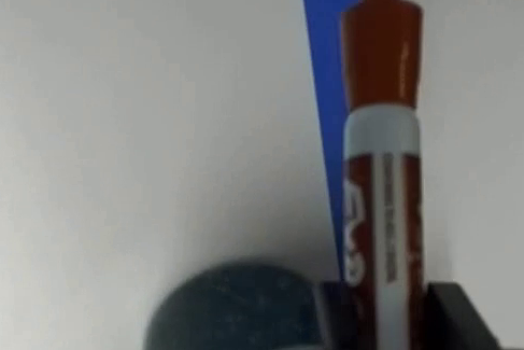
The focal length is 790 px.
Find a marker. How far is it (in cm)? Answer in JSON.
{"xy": [383, 232], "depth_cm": 17.1}
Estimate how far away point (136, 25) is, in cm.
29.5
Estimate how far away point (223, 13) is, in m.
0.30
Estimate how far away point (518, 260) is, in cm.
38.7
